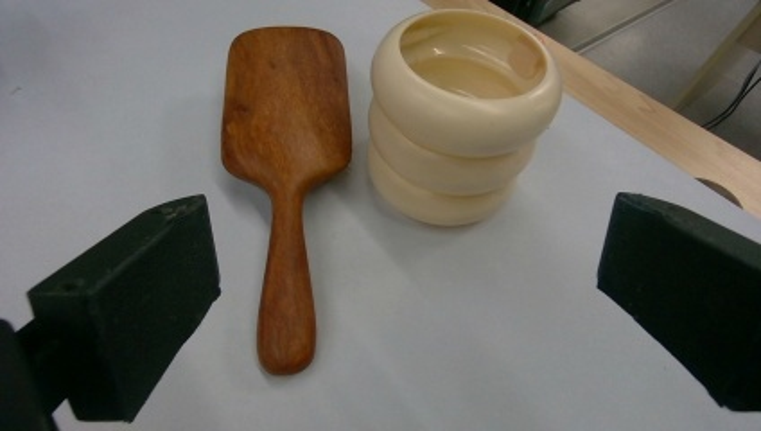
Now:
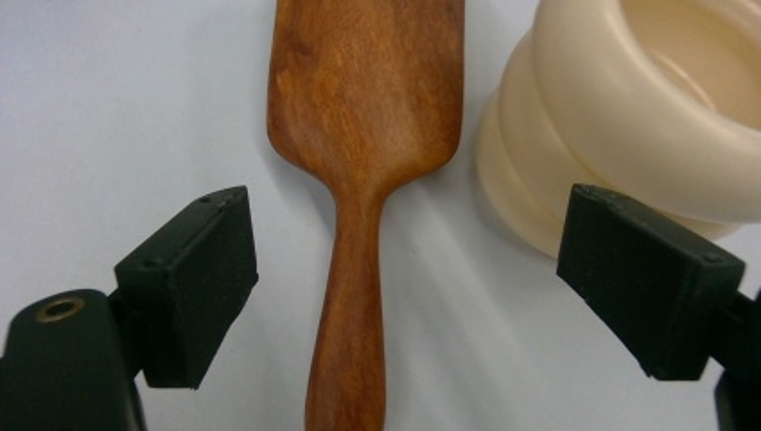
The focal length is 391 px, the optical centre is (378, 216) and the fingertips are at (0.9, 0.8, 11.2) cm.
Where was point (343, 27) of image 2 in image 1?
[268, 94]
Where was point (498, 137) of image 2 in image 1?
[377, 155]
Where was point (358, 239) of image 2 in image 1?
[287, 217]
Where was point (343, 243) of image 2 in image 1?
[276, 220]
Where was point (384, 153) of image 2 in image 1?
[300, 162]
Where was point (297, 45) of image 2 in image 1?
[239, 107]
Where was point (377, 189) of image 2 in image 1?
[298, 184]
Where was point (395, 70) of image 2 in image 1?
[303, 114]
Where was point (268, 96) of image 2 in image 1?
[221, 139]
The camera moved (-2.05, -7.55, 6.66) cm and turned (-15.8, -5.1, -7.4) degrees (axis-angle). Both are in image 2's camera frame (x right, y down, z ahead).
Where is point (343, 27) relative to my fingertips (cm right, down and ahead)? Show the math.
Match in image 1: (268, 94)
Lens distortion: small
Corrected for the turn = (268, 94) rotated by (15.8, 5.1, 7.4) degrees = (318, -48)
Disparity in y = -48 - 27 = -75 px
Pixels from centre = -48 - 216 = -264 px
Depth = (focal length · move down - pixels from centre · move ahead) / disparity = (391 · (-7.55) - (-264) · 6.66) / (-75) = (-2952.05 - (-1758.24)) / (-75) = -1193.81 / (-75) = 15.9 cm
Right of the camera = (x - centre x) · depth / focal length = (343 - 378) · 15.9 / 391 = -1.4 cm
Down from the camera = (y - centre y) · depth / focal length = (27 - 216) · 15.9 / 391 = -7.7 cm
From the fingertips = (right, down, depth) - fingertips = (-1.4, -7.7, 15.9) - (0.9, 0.8, 11.2) = (-2.3, -8.5, 4.7) cm
If I closed now, would that point be between the fingertips? no
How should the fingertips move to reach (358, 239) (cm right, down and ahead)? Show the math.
Match in image 1: (287, 217)
Lens distortion: small
Corrected for the turn = (287, 217) rotated by (15.8, 5.1, 7.4) degrees = (328, 98)
Disparity in y = 98 - 239 = -141 px
Pixels from centre = 98 - 216 = -118 px
Depth = (focal length · move down - pixels from centre · move ahead) / disparity = (391 · (-7.55) - (-118) · 6.66) / (-141) = (-2952.05 - (-785.88)) / (-141) = -2166.17 / (-141) = 15.4 cm
Right of the camera = (x - centre x) · depth / focal length = (358 - 378) · 15.4 / 391 = -0.8 cm
Down from the camera = (y - centre y) · depth / focal length = (239 - 216) · 15.4 / 391 = 0.9 cm
From the fingertips = (right, down, depth) - fingertips = (-0.8, 0.9, 15.4) - (0.9, 0.8, 11.2) = (-1.7, 0.1, 4.2) cm
If I closed now, would that point be between the fingertips? no
